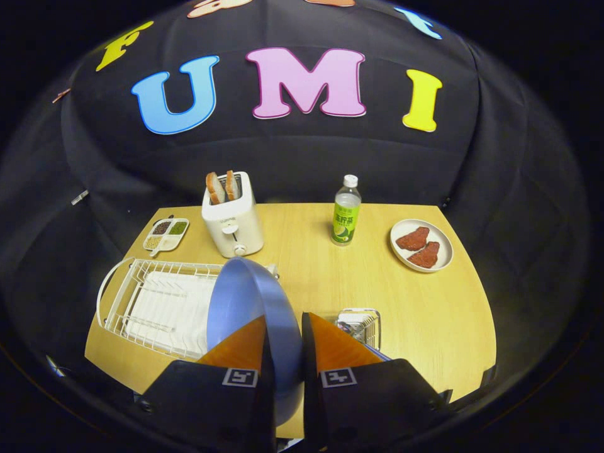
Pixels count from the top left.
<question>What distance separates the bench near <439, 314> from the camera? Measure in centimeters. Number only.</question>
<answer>34.6</answer>
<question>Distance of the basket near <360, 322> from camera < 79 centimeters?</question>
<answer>Yep</answer>
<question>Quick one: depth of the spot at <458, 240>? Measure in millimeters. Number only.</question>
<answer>533</answer>
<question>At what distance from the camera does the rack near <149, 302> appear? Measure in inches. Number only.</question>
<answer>14.6</answer>
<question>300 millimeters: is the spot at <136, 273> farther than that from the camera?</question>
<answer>Yep</answer>
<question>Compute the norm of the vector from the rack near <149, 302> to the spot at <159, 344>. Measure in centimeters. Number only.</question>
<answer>13.0</answer>
